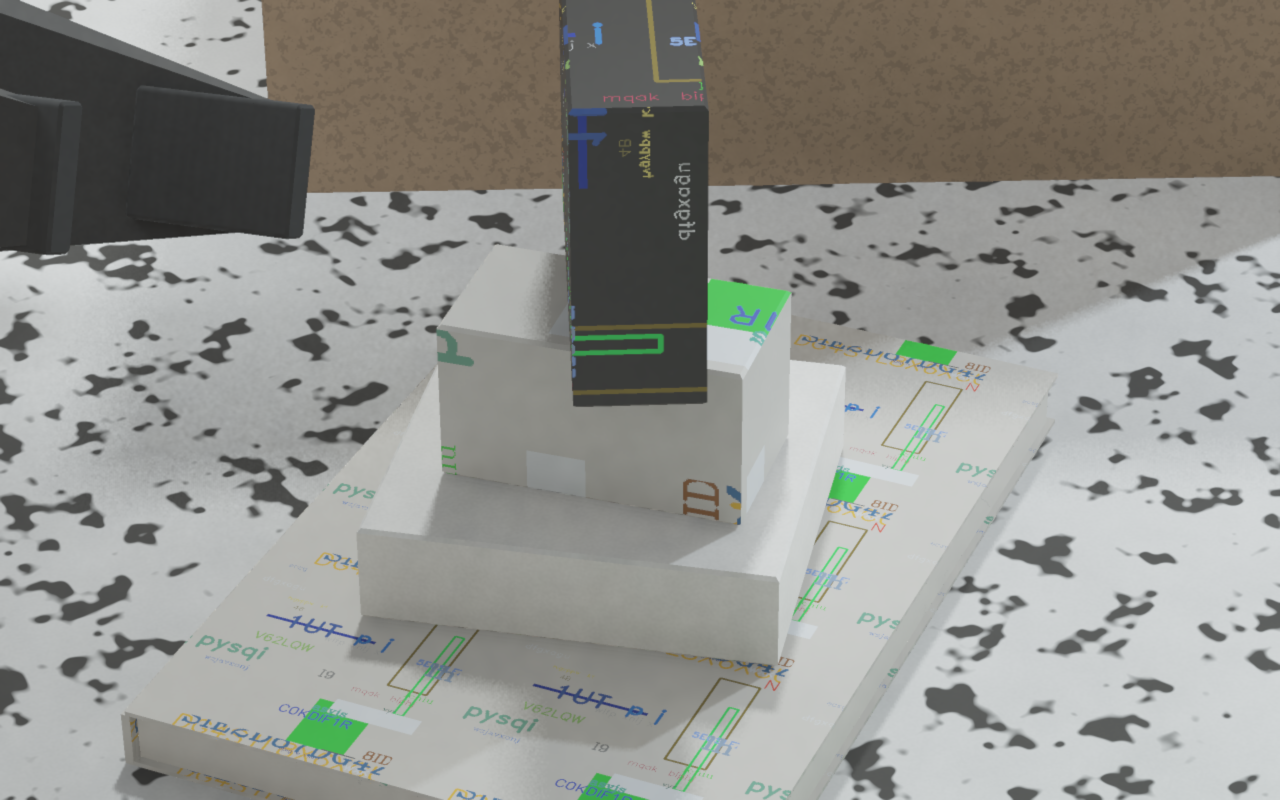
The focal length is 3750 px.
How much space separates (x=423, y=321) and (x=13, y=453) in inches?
4.24

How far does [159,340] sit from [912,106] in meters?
0.201

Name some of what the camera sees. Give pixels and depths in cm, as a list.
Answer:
- box (608, 447): 77.0 cm

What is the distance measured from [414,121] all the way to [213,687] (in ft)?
0.755

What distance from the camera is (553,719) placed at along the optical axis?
0.753m

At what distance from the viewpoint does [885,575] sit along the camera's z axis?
0.794 m

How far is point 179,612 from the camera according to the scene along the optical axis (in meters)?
0.807

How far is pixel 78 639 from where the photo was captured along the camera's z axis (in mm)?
799

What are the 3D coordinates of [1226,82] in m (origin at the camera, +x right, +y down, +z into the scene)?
(0.149, -0.081, 0.951)

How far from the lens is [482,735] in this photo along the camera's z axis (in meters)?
0.749

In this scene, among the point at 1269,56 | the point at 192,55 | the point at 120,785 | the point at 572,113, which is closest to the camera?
the point at 572,113

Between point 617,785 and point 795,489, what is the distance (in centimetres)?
8.2

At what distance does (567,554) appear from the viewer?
763 mm

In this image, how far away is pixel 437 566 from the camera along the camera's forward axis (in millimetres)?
771

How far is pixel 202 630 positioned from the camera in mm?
779

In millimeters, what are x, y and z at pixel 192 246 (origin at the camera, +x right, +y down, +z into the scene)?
(-112, -38, 939)

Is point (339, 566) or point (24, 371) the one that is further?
point (24, 371)

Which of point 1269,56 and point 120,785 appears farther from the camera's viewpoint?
point 1269,56
